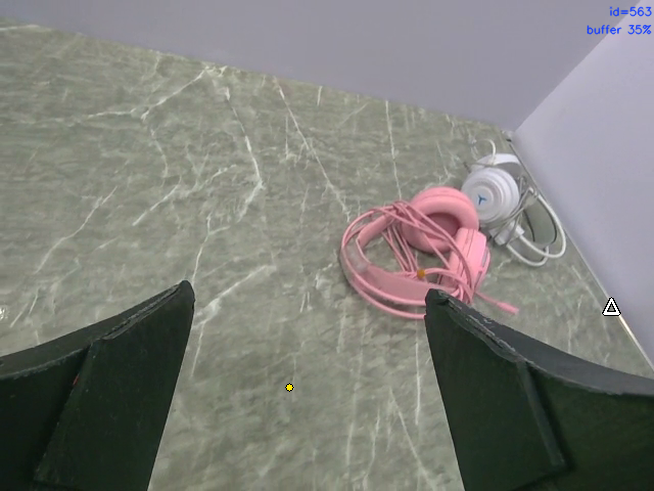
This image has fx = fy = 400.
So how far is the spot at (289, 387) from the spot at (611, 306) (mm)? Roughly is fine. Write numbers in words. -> six hundred fifty-one millimetres
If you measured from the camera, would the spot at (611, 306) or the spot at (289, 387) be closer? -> the spot at (289, 387)
